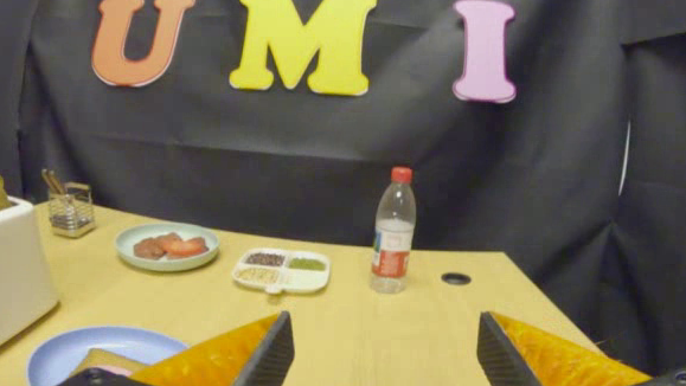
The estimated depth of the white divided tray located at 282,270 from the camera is 64 cm.
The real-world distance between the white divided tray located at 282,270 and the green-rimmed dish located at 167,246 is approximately 24 cm.
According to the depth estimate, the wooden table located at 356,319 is 52 cm from the camera.
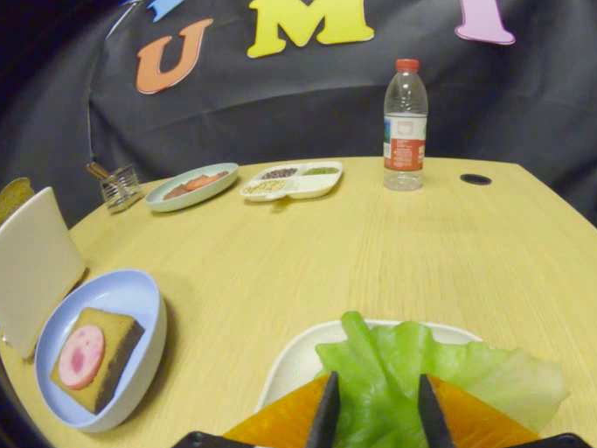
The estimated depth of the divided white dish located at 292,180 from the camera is 48 cm.
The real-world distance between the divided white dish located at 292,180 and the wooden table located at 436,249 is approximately 29 cm.
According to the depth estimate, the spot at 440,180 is 42 cm from the camera.
